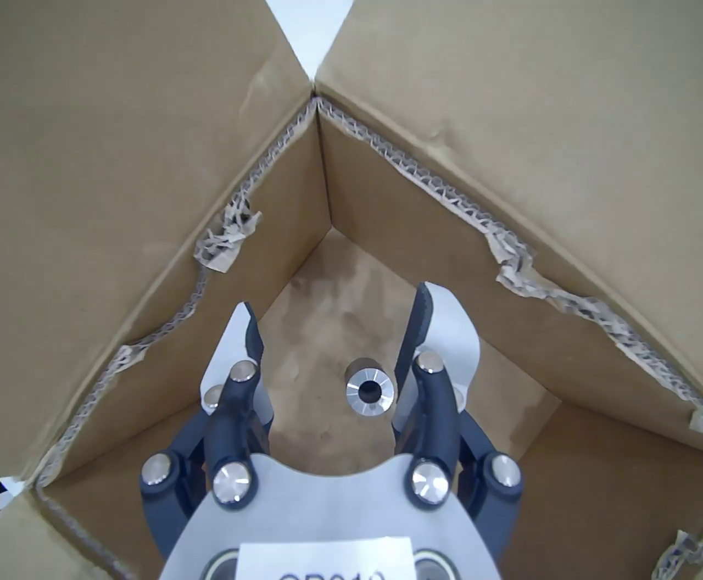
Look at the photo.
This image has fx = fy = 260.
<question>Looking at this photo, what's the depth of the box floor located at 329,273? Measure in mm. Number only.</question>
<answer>265</answer>
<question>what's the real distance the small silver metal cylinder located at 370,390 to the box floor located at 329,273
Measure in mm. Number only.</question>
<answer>114</answer>
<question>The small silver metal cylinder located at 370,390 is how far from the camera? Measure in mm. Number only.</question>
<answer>215</answer>
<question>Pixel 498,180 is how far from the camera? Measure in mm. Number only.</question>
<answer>107</answer>
